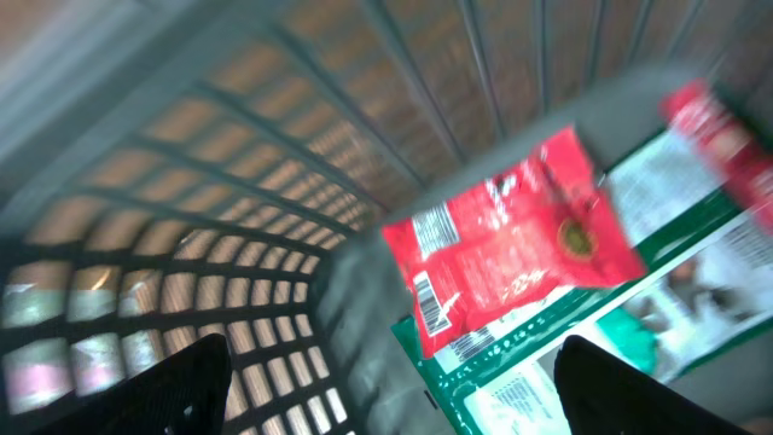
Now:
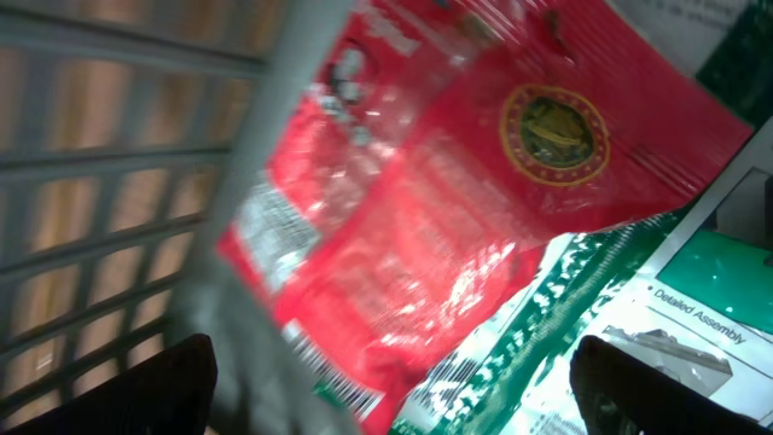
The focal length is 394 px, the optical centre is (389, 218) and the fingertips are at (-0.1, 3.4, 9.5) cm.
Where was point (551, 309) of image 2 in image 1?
[543, 325]
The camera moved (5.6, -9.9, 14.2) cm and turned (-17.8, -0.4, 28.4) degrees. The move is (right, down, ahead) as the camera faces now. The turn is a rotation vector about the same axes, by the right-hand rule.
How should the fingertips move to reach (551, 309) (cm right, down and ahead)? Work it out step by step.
In image 1: (543, 325)
Lens distortion: small
With the camera's turn undone = (543, 325) rotated by (17.8, 0.4, -28.4) degrees = (548, 119)
Shift in y = 119 - 309 = -190 px
Pixels from centre = 119 - 218 = -99 px
Depth = (focal length · move down - pixels from centre · move ahead) / shift = (394 · (-9.9) - (-99) · 14.2) / (-190) = (-3900.6 - (-1405.8)) / (-190) = -2494.8 / (-190) = 13.1 cm
Right of the camera = (x - centre x) · depth / focal length = (551 - 389) · 13.1 / 394 = 5.4 cm
Down from the camera = (y - centre y) · depth / focal length = (309 - 218) · 13.1 / 394 = 3.0 cm
From the fingertips = (right, down, depth) - fingertips = (5.4, 3.0, 13.1) - (-0.1, 3.4, 9.5) = (5.5, -0.4, 3.6) cm
Between the fingers? no
